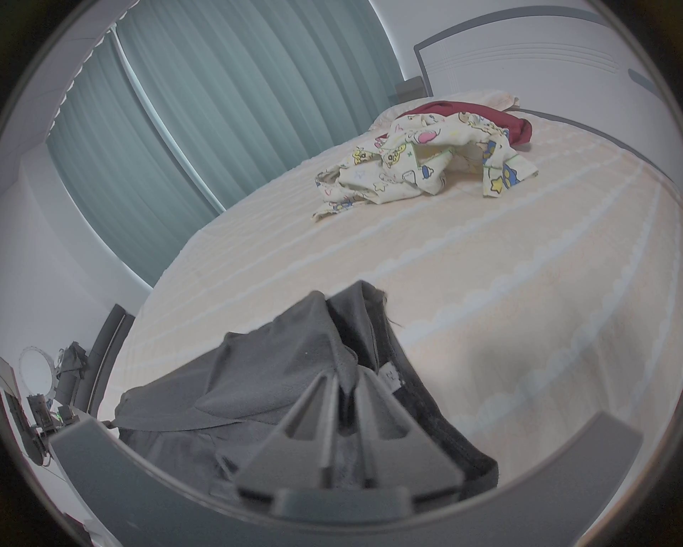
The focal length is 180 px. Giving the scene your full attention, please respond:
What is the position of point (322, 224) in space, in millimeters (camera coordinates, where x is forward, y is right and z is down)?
(319, -33, -87)

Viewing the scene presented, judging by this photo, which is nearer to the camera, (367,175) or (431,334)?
(431,334)

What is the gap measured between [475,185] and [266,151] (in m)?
1.462

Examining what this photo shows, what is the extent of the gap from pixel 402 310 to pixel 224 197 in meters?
1.700

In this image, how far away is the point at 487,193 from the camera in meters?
0.191

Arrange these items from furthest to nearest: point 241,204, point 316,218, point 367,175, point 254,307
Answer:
point 241,204
point 316,218
point 367,175
point 254,307

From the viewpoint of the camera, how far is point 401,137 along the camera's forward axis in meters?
0.251

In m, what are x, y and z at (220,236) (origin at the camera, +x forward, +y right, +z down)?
(0.647, -0.480, -0.146)

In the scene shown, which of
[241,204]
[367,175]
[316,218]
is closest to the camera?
[367,175]

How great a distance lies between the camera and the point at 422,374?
0.380ft

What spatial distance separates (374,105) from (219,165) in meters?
1.298

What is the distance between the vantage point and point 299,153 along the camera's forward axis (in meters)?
1.250

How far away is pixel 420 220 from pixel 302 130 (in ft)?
4.628

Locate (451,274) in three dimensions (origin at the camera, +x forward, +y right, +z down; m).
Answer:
(0.156, 0.103, 0.000)

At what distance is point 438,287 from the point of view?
0.154 metres

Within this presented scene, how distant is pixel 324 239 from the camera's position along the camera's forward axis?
284 mm

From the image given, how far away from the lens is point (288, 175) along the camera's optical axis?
0.893m

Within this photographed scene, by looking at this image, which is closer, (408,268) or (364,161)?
(408,268)

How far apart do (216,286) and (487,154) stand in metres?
0.521

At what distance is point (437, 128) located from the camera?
7.96 inches

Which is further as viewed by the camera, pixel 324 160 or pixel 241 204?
pixel 241 204

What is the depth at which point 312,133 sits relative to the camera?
1.173 metres

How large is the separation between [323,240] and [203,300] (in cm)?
29.5
